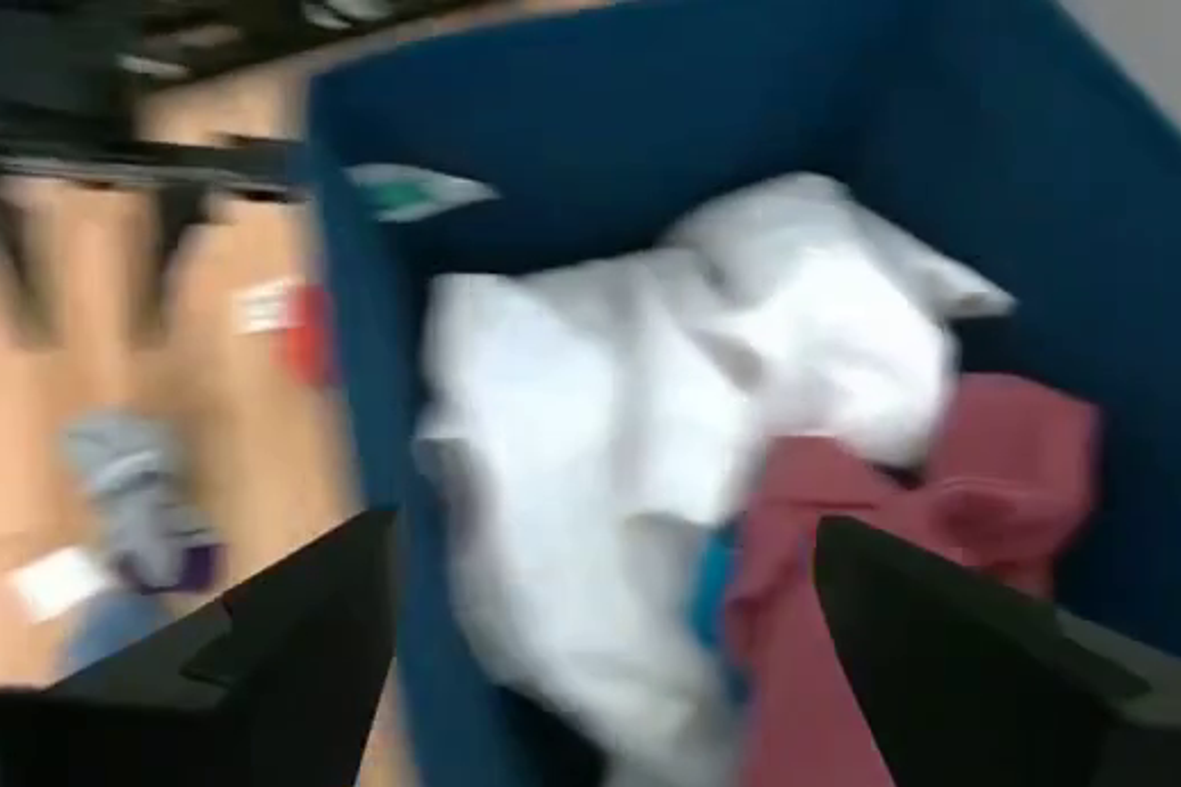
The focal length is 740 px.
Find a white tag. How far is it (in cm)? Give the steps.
Pixel: (64, 578)
Endpoints: (23, 600), (97, 561)
Apparent size = sqrt((97 - 23)^2 + (600 - 561)^2) = 84 px
Real size ≈ 5.1 cm
Depth = focal length * real size / apparent size = 740 * 5.1 / 84 = 44.9 cm
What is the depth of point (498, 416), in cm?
29.8
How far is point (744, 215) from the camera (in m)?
0.337
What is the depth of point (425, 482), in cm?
27.8
